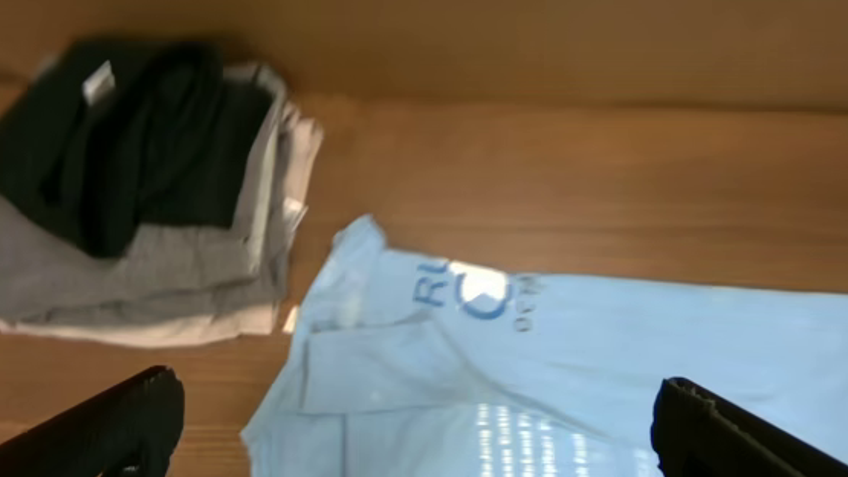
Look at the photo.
How wide does the black garment located at (124, 162) measure? Round it. Say it as you would aloud.
Nineteen centimetres.
What's the distance to the black garment located at (124, 162) from the camera position? Round it. Say it as you would aloud.
Forty-one centimetres.
